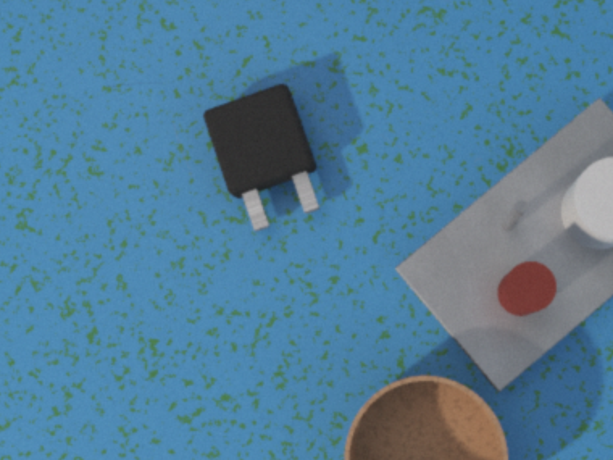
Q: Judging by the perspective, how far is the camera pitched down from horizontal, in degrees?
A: 80
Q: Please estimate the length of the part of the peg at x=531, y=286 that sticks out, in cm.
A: 4
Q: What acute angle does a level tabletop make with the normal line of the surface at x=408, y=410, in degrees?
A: 90
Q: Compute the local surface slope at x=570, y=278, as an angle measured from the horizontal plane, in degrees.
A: 0
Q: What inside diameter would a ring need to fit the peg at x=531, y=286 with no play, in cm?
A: 2
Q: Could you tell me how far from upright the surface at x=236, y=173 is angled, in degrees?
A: 88
